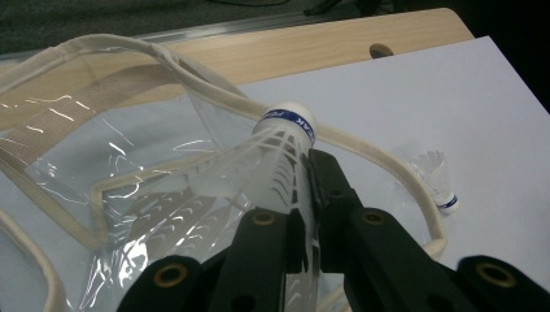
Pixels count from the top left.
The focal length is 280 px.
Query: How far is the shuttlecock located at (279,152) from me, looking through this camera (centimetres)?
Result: approximately 11 centimetres
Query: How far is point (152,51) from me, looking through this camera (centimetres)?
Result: approximately 17 centimetres
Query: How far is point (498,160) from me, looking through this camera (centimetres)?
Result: approximately 43 centimetres
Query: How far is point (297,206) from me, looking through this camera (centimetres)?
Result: approximately 9 centimetres
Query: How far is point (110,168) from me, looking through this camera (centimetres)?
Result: approximately 29 centimetres
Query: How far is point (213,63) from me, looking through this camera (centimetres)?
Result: approximately 40 centimetres
